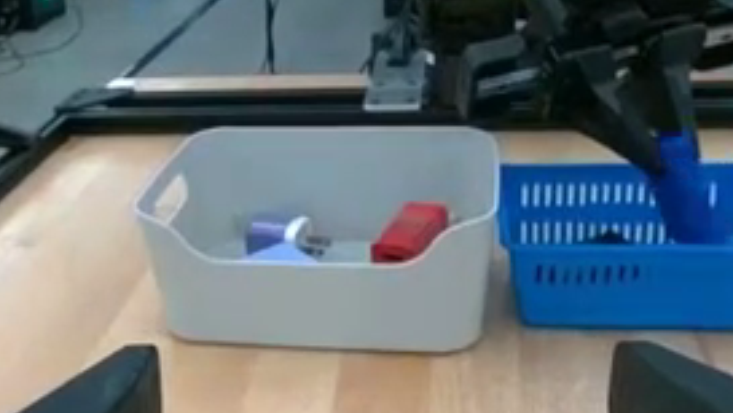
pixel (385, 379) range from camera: 0.453 m
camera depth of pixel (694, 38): 0.498 m
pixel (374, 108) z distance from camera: 0.776 m
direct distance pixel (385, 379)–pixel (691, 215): 0.192 m
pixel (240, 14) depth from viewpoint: 4.408 m
